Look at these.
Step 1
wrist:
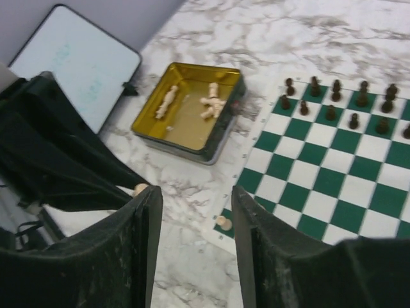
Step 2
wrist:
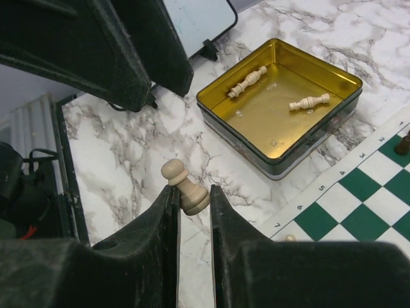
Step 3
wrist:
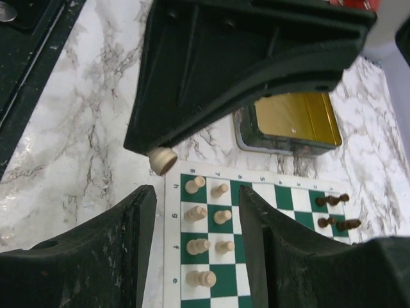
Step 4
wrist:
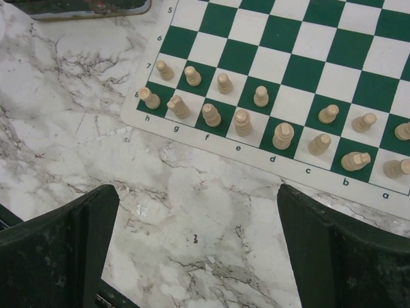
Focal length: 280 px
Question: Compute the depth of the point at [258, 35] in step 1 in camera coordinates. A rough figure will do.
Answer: Roughly 23 inches from the viewpoint.

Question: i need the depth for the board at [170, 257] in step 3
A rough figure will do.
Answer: Approximately 13 inches.

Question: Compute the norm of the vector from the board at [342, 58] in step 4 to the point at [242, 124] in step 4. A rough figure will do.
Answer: Around 5 inches, point to point.

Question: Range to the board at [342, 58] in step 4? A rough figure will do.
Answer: Maybe 11 inches.

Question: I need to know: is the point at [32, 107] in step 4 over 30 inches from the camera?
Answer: no

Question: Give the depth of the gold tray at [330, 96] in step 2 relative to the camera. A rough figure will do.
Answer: 17 inches or so.

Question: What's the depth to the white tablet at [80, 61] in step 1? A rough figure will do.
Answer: The camera is 23 inches from the white tablet at [80, 61] in step 1.

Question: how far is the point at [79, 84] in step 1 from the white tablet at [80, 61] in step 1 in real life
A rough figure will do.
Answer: Somewhere around 2 inches.

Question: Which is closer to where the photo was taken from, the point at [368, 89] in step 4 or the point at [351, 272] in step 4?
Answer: Looks like the point at [351, 272] in step 4.

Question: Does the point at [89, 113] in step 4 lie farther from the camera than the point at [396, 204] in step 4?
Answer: yes

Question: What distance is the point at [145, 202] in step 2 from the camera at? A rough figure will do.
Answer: Maybe 16 inches.

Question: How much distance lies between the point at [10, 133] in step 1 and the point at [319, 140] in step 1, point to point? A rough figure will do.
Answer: Estimated: 16 inches.

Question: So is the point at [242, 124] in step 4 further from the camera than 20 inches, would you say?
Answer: no

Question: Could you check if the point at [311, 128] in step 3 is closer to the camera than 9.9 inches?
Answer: no

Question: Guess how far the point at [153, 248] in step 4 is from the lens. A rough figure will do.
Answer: Somewhere near 12 inches.

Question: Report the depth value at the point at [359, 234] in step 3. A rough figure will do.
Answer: That's 18 inches.

